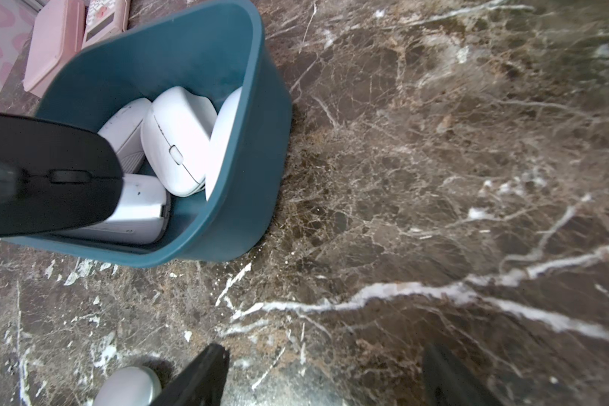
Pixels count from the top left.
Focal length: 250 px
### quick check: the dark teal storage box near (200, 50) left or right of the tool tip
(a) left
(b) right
(a)

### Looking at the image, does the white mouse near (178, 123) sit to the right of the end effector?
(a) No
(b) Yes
(a)

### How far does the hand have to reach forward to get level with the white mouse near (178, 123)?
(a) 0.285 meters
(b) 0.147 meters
(b)

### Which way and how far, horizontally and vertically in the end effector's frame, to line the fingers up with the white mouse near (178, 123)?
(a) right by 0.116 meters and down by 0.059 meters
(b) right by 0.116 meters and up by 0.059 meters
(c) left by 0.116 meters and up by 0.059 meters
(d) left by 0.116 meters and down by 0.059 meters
(c)

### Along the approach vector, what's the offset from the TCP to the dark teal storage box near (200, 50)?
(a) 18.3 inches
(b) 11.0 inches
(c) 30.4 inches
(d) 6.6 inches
(d)

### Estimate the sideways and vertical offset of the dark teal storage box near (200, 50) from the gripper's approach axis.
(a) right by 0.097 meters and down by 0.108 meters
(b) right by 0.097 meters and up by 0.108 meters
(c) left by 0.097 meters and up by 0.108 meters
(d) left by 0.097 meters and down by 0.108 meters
(c)

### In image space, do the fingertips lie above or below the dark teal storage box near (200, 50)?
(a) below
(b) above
(a)

